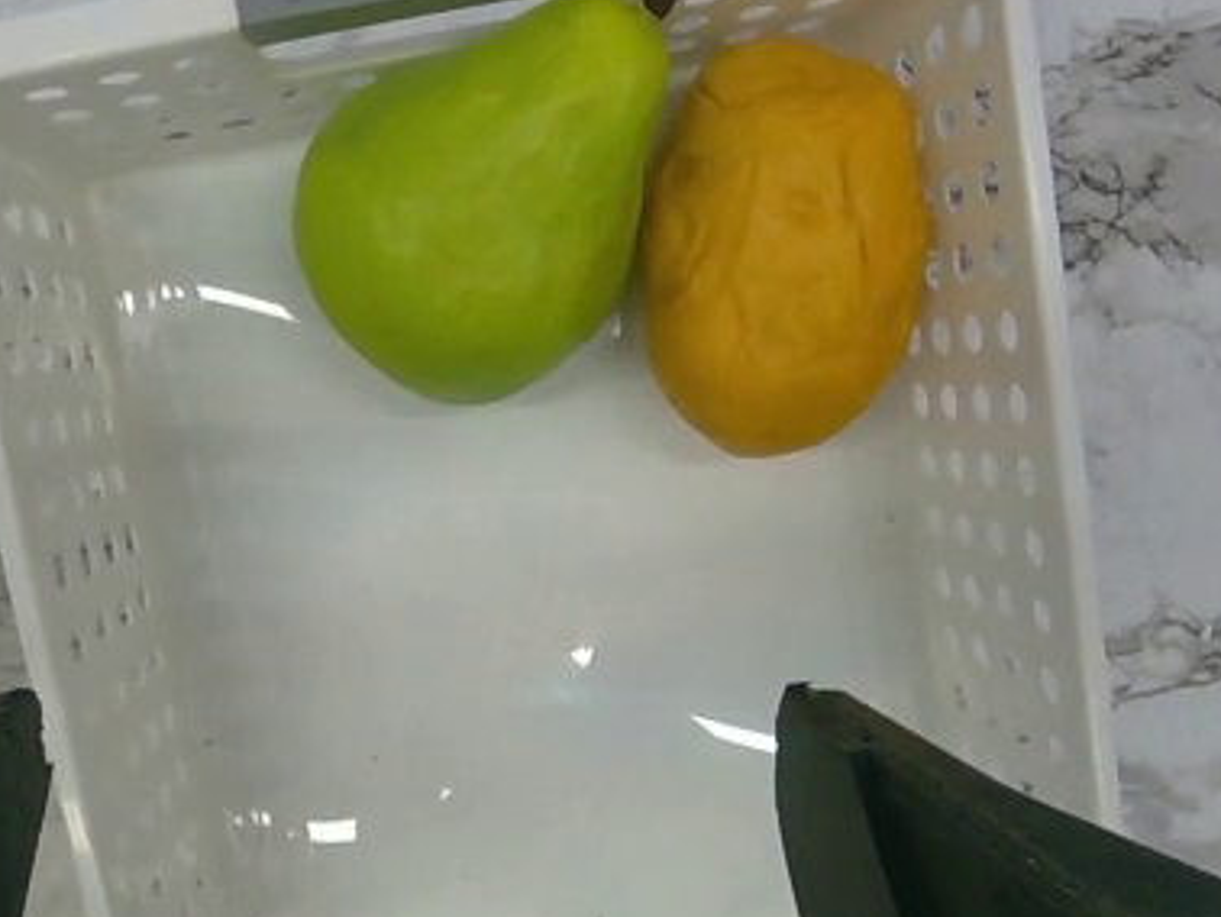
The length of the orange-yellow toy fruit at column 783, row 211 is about 9 cm.
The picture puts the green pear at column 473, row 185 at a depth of 25 cm.
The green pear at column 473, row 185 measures 8 cm across.
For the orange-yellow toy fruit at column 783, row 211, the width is 6 cm.
